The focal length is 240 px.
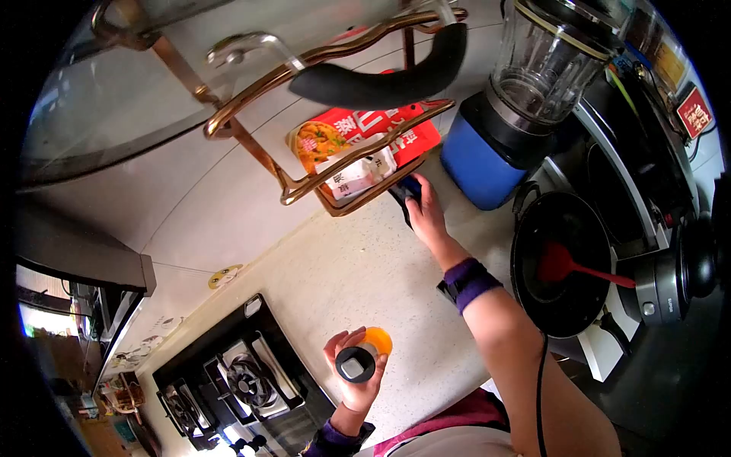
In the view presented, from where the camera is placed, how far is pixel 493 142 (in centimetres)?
33.3

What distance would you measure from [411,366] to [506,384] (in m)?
0.256

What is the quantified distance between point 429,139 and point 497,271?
327 millimetres

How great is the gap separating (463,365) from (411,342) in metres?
0.141

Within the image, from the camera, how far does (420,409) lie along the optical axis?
1.391 ft

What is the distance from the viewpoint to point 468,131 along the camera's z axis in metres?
0.359

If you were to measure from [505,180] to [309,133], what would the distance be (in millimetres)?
333

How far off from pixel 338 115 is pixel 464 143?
24.2 cm

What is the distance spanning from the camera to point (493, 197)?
43.4cm

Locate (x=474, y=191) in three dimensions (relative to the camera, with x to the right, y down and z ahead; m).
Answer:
(0.219, -0.087, 0.467)

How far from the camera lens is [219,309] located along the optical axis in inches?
20.34

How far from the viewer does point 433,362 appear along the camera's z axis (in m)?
0.451

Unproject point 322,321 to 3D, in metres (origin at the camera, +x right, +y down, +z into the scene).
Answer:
(-0.113, 0.203, 0.496)

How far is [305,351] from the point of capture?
1.594 feet

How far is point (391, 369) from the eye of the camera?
1.481 feet

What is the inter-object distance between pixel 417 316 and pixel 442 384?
18.4 centimetres

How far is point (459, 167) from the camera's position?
44.7 centimetres

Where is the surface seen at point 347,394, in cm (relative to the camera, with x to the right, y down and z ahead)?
(-4.0, 26.0, 30.9)
